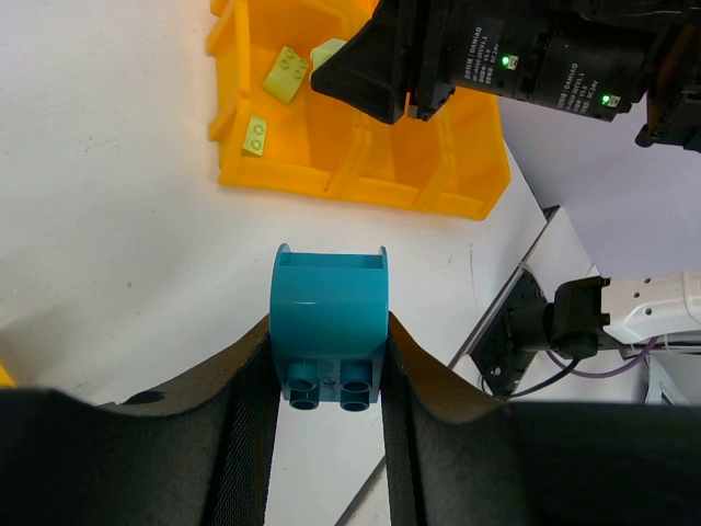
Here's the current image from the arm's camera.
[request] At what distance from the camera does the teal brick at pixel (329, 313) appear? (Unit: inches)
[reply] Approx. 4.5 in.
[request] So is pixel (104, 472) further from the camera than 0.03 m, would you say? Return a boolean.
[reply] True
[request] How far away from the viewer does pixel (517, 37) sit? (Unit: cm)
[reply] Approx. 23.2 cm.
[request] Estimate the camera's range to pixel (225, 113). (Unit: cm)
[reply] Approx. 35.4 cm.
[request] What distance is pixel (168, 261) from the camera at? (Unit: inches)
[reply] Approx. 13.8 in.
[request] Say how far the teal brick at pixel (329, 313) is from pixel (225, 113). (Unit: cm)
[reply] Approx. 29.3 cm.
